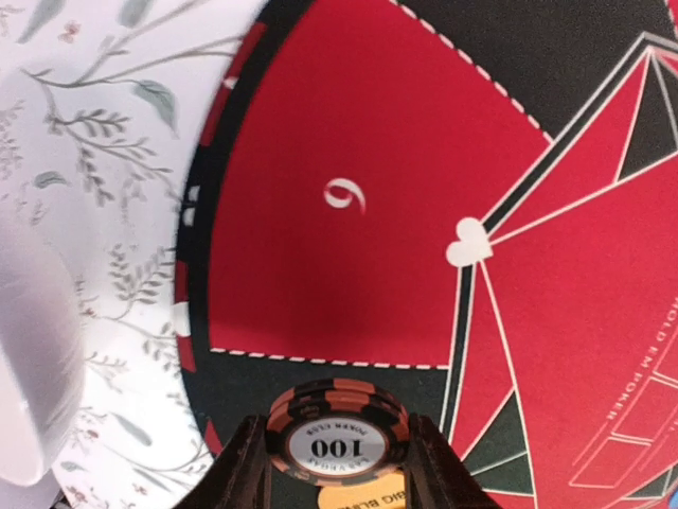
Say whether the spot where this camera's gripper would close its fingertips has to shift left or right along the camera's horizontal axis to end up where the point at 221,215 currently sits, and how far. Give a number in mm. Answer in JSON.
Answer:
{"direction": "left", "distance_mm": 38}

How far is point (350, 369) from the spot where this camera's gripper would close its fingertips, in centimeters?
3.3

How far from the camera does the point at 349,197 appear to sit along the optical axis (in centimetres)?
11.1

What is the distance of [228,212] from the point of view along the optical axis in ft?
0.378

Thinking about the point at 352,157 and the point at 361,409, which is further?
the point at 352,157

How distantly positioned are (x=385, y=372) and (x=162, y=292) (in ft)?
0.289

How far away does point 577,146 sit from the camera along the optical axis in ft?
0.331

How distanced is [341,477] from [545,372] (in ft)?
0.291

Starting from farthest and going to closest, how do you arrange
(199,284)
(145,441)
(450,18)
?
(145,441), (199,284), (450,18)

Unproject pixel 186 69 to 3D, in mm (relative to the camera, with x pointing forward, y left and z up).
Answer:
(105, 51, 61)

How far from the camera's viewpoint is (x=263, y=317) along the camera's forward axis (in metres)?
0.123

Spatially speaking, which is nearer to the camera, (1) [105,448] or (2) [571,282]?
(2) [571,282]

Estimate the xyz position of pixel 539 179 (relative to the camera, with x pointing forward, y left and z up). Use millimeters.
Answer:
(105, -67, 23)

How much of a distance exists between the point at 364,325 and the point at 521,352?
0.201ft

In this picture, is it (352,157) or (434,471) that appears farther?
(352,157)

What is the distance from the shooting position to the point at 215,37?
102 mm

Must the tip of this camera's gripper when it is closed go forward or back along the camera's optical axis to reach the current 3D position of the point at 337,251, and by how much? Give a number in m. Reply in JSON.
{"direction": "forward", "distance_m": 0.022}

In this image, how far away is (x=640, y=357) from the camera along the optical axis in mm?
117

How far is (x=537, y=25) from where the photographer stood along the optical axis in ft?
0.302

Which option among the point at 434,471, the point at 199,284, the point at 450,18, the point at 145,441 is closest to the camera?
the point at 434,471

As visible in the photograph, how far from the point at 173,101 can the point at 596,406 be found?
214 millimetres

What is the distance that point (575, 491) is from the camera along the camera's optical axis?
13.9 cm

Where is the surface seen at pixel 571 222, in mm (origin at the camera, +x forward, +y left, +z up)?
(107, -82, 10)

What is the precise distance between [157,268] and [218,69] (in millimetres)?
74

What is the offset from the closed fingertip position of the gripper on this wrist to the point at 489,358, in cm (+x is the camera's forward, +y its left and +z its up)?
(2.7, -5.6, 1.2)

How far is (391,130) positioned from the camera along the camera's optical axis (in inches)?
4.15
